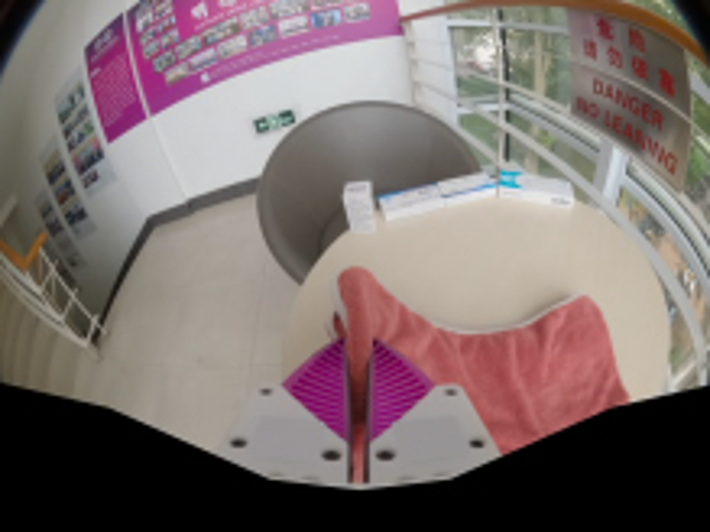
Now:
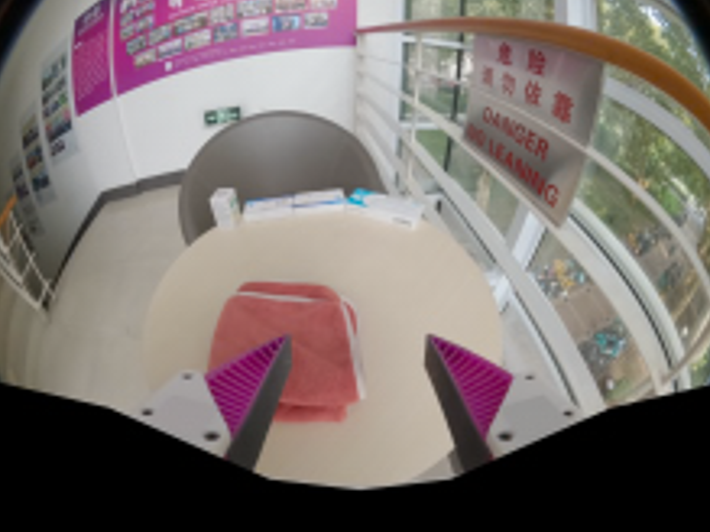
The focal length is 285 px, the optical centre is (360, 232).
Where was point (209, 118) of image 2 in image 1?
[259, 125]
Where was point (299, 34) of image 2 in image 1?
[343, 28]
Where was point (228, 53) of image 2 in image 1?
[270, 56]
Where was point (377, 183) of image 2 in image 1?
[477, 168]
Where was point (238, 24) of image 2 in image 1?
[275, 25]
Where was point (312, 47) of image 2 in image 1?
[359, 39]
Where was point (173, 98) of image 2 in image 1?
[217, 110]
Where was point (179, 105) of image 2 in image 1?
[225, 116]
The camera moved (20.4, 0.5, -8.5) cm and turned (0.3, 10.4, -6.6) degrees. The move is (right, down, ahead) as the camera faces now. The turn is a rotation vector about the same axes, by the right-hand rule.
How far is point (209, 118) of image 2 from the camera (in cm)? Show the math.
Same point in image 1: (259, 125)
Lens distortion: too large to triangulate
Depth ≈ 200.4 cm
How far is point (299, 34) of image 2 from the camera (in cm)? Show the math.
Same point in image 1: (343, 28)
Lens distortion: too large to triangulate
Depth ≈ 174.0 cm
